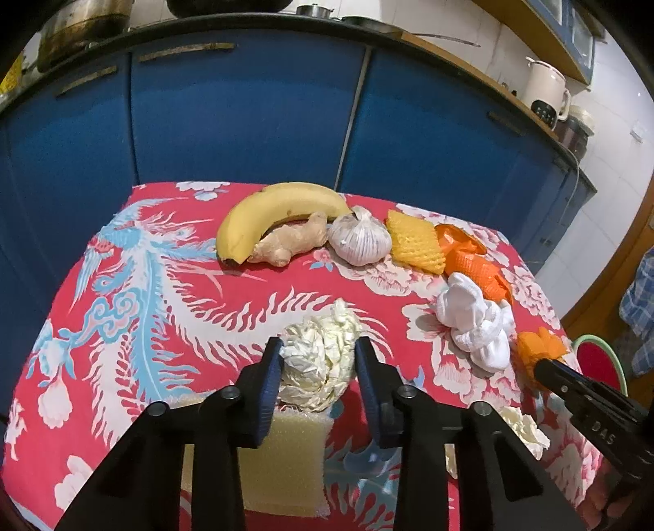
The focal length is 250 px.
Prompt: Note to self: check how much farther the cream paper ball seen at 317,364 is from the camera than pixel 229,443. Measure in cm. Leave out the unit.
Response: 6

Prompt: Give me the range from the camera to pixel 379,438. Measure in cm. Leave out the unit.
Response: 7

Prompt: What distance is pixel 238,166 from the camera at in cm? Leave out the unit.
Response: 39

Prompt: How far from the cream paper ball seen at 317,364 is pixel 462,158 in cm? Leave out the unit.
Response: 55

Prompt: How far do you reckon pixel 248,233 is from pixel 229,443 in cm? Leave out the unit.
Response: 16

